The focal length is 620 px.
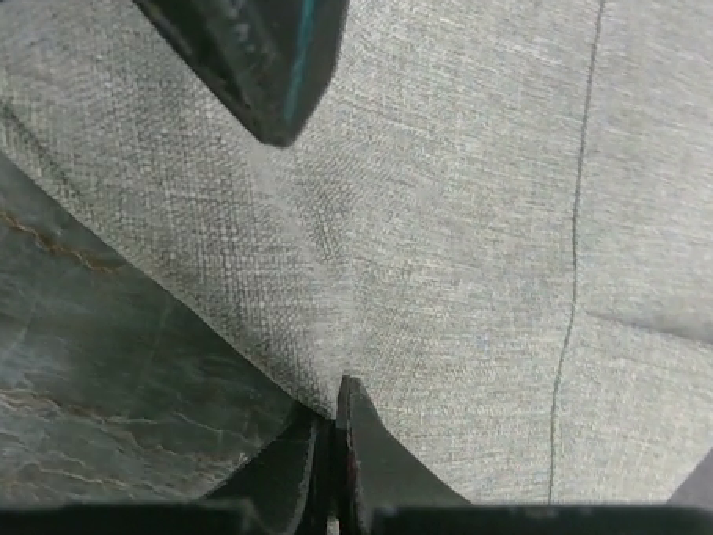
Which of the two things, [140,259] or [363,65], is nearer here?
[140,259]

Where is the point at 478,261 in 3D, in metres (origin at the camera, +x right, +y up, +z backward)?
(0.036, 0.002, -0.182)

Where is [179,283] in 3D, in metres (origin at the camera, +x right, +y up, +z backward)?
(-0.036, -0.003, -0.126)

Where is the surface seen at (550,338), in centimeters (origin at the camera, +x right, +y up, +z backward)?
(6.3, -2.3, -19.9)

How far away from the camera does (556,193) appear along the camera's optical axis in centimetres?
19.9

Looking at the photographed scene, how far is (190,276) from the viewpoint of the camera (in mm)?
125

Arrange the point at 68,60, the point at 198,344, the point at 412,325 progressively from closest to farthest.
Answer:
1. the point at 68,60
2. the point at 198,344
3. the point at 412,325

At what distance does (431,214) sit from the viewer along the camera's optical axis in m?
0.171

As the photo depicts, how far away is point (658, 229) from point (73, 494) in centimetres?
21.3

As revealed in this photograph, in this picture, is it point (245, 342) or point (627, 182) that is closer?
point (245, 342)

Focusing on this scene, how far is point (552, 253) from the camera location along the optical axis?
19.9cm

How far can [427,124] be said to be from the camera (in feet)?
0.554

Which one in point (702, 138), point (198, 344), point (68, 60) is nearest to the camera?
point (68, 60)

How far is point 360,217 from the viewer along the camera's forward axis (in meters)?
0.157

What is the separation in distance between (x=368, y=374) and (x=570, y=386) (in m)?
0.084

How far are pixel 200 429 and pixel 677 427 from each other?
0.622ft

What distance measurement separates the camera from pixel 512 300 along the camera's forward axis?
0.190 m

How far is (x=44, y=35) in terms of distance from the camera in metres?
0.111

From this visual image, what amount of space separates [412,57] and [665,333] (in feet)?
0.487

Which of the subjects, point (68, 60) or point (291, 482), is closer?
point (291, 482)

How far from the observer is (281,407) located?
0.150 m
